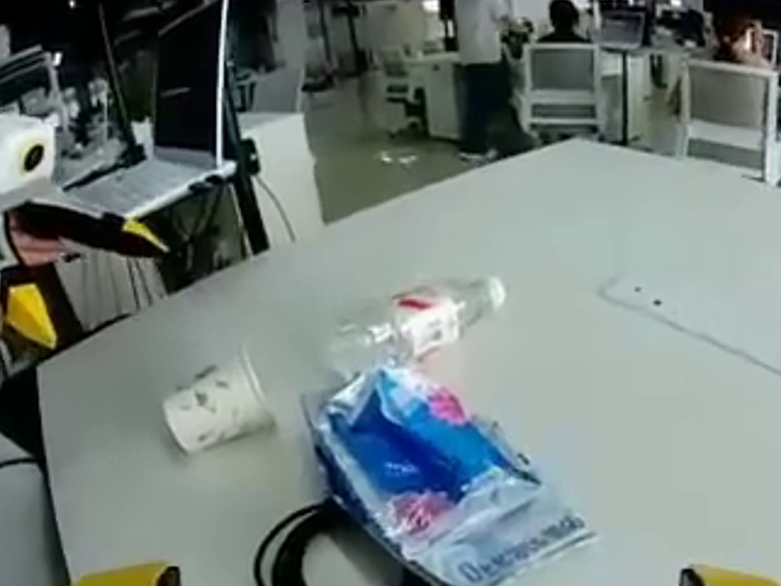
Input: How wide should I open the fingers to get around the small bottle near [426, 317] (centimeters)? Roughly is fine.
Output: 6
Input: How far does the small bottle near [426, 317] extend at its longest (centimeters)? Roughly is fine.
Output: 18
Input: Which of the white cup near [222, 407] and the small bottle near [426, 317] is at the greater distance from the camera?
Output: small bottle
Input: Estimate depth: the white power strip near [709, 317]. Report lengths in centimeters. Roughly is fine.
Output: 47
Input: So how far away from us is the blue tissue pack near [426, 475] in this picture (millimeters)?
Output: 298
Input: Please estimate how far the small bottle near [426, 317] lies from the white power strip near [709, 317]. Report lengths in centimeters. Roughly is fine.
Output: 30
